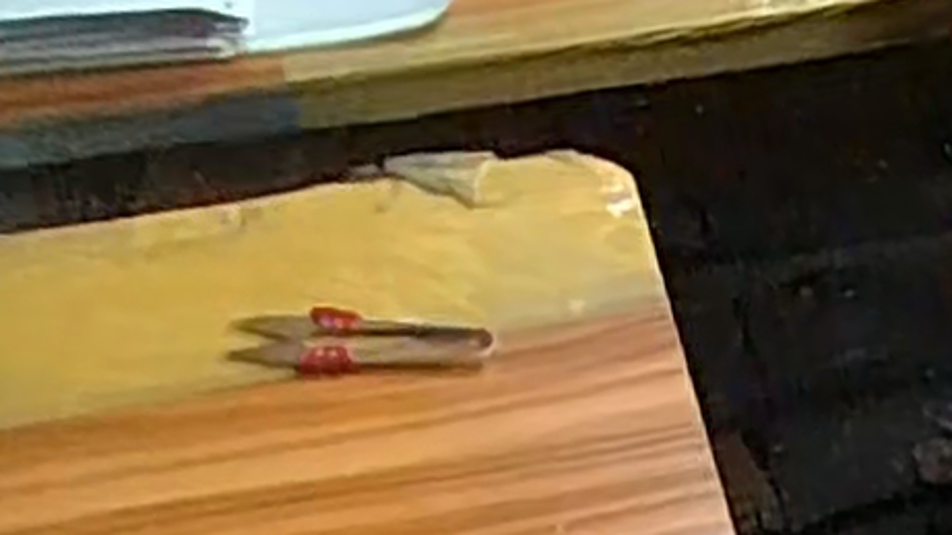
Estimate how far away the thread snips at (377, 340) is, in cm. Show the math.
Edges: (229, 351), (494, 341)
Physical size: about 10.2 cm
Size in the image = sqrt((494 - 229)^2 + (351 - 341)^2) = 265 px
Focal length: about 1620 px
Distance from the camera = focal length * physical size / size in the image = 1620 * 10.2 / 265 = 62.4 cm
